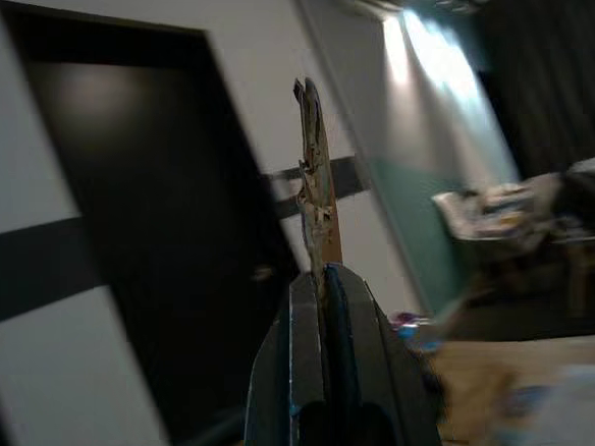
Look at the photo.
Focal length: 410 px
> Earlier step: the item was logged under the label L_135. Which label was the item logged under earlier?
The item was logged under the label L_135.
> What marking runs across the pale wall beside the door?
A dark horizontal band
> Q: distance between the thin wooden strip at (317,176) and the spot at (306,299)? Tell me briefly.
Around 0.042 m, point to point.
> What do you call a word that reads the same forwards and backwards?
A word that reads the same forwards and backwards is called a palindrome.
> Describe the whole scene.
A gripper points into a dim, tilted view of a room and holds a thin, rough piece that looks like wood. Behind it are a dark door and a pale wall with a dark band. On the right, a blurry area has a curtain, a pile of things and a light-coloured surface.
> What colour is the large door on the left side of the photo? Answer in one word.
Black
